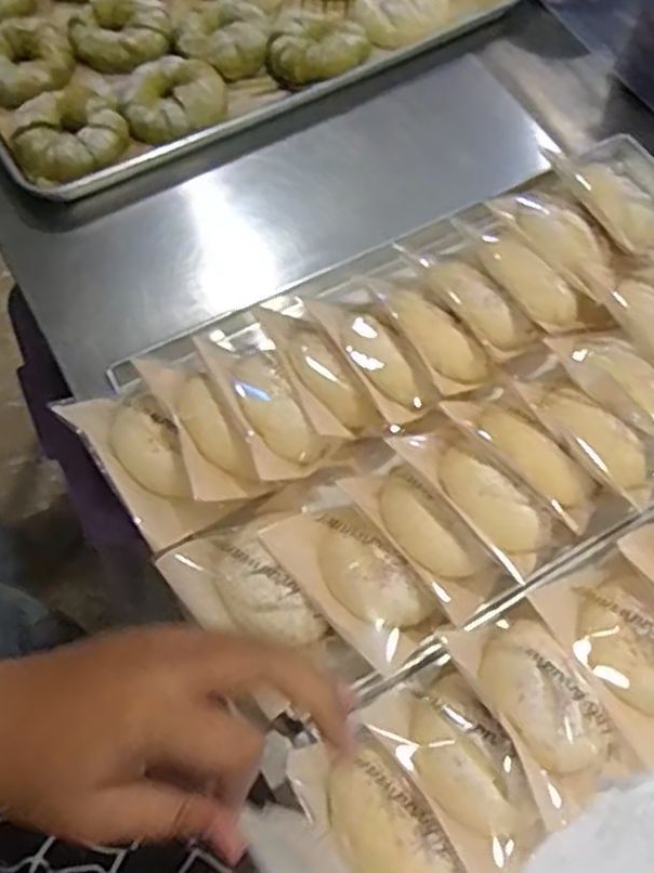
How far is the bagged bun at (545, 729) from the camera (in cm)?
54.0
